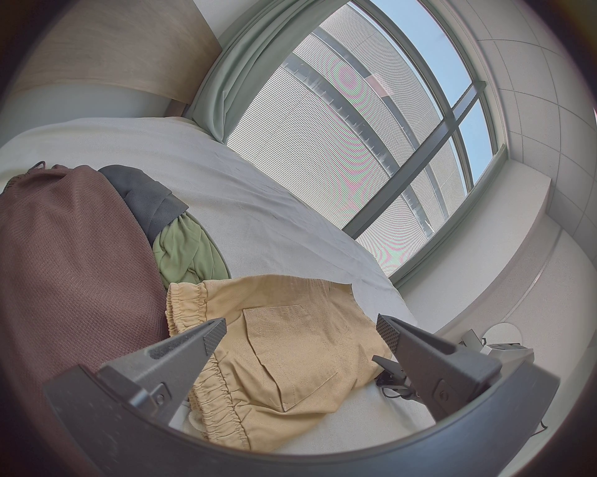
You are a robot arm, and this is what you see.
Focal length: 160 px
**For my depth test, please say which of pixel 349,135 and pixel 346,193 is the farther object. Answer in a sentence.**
As for pixel 349,135 and pixel 346,193, the farther away is pixel 346,193.

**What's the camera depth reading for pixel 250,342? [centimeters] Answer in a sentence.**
The estimated depth of pixel 250,342 from the camera is 15cm.

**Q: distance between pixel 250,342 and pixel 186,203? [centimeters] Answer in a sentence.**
In the real scene, pixel 250,342 and pixel 186,203 are separated by 27cm, point to point.

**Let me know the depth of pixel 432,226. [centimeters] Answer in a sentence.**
From the viewpoint of this photo, pixel 432,226 is 158cm away.

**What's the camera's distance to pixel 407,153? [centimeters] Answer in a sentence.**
Seen from the camera, pixel 407,153 lies at a depth of 119cm.

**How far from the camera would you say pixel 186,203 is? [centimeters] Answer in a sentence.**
From the viewpoint of this photo, pixel 186,203 is 27cm away.

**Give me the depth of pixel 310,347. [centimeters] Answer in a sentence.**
Pixel 310,347 appears at a camera distance of 21cm.

